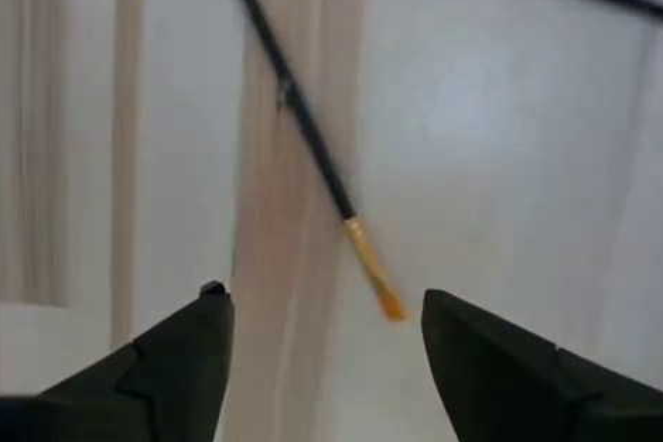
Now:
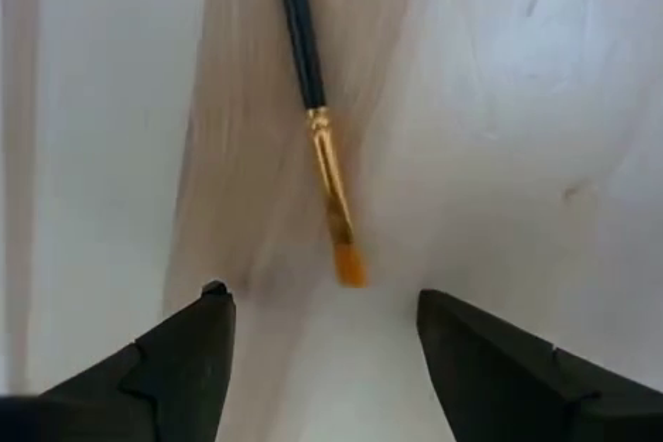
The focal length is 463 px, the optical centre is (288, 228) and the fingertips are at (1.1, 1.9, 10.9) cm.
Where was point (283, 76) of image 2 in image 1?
[318, 200]
